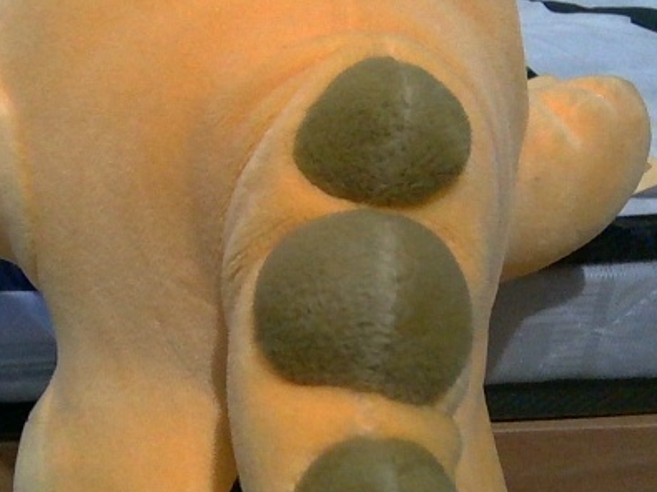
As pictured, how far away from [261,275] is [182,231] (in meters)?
0.032

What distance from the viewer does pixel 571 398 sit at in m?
0.269

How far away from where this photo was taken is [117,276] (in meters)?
0.100

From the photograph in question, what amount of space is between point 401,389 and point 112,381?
0.059 m

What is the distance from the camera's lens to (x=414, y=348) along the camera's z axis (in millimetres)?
62

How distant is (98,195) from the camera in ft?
0.329

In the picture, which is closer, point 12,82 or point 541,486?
point 12,82

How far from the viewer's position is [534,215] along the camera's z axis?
14.4 cm

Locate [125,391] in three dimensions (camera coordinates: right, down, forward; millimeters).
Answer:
(-32, 23, 102)

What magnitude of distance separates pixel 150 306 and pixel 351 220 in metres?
0.046

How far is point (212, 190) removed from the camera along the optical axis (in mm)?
88

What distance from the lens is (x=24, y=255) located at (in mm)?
111

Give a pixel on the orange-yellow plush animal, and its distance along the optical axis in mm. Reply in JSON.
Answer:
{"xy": [225, 113], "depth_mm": 87}

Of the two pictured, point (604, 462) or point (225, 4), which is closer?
point (225, 4)

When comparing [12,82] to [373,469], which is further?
[12,82]

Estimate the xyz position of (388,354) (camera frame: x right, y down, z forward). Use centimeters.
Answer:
(0.5, 1.0, 6.1)

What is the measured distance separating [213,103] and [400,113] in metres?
0.033

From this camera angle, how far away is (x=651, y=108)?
0.267 m
